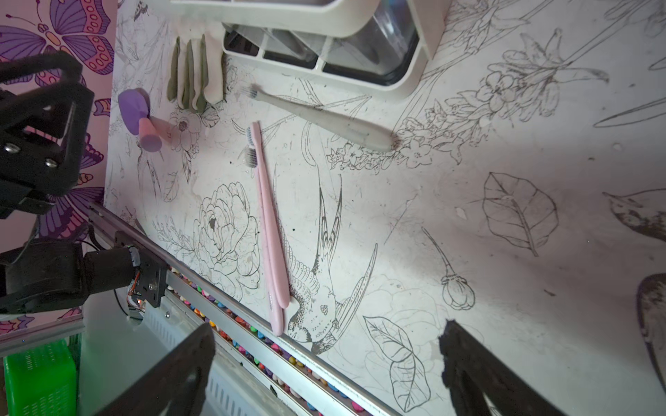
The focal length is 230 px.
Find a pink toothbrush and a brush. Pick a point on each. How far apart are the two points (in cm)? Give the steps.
Pink toothbrush: at (278, 267), depth: about 22.9 cm
Brush: at (359, 132), depth: about 18.4 cm
Gap in the image plane: about 13.2 cm
Depth gap = 22.9 - 18.4 = 4.5 cm
Distance = sqrt(gap in the image plane^2 + depth gap^2) = sqrt(13.2^2 + 4.5^2) = 13.9 cm
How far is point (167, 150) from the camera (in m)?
0.373
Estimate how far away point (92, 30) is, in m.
0.532
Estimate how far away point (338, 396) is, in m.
0.204
